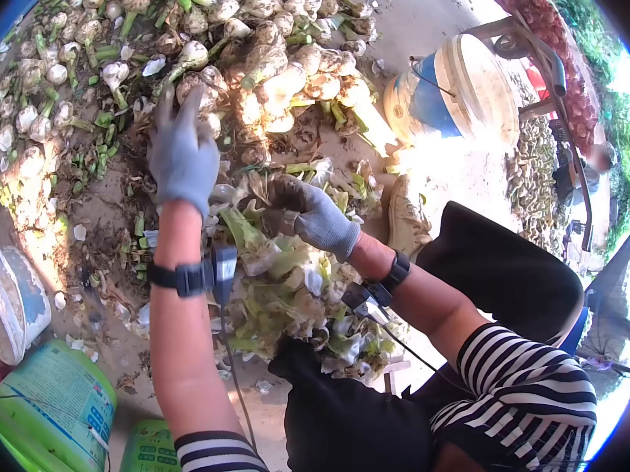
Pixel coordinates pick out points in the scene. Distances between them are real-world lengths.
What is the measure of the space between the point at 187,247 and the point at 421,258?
450 millimetres

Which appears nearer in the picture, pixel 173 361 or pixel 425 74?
pixel 173 361

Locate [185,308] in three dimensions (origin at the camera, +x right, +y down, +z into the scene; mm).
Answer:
(-129, 74, 209)

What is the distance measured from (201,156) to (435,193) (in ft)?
1.971

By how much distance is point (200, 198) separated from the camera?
22.5cm

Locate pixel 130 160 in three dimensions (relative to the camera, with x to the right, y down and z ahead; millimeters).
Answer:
(-338, -137, 332)

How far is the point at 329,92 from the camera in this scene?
36.3 cm

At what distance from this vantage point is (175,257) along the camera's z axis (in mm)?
208

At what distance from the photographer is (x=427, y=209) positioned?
0.573 meters

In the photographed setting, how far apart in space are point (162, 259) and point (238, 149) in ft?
0.807

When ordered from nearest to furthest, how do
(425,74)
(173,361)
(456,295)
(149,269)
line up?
(173,361) → (149,269) → (456,295) → (425,74)

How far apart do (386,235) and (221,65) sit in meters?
0.491

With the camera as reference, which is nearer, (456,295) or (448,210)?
(456,295)

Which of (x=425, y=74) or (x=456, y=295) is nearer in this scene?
(x=456, y=295)

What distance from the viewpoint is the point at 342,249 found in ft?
0.931

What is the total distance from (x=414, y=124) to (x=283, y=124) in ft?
0.944

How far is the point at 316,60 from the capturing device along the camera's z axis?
33.4cm

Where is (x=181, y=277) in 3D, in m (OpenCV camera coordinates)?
(-0.131, 0.042, 0.211)

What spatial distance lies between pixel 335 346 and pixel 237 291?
0.214 meters

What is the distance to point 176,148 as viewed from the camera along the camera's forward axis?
204 mm

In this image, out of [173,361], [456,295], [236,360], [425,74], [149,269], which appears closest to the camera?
[173,361]

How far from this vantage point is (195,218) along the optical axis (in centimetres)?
22.5

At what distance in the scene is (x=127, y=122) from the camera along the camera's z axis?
302 mm
